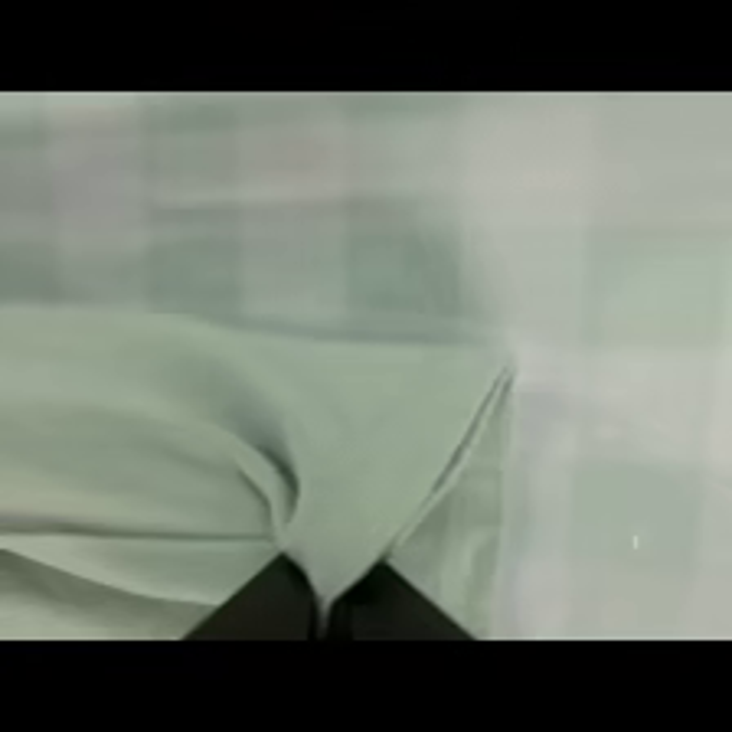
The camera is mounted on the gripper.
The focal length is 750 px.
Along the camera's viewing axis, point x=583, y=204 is 23.7 centimetres out.
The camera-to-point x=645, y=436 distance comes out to 24.9 centimetres.
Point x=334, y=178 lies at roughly 25.9 centimetres from the camera.
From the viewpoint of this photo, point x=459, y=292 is 25.7 centimetres away.
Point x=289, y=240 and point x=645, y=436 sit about 14.0 centimetres from each other.
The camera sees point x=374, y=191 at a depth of 25.7 centimetres.
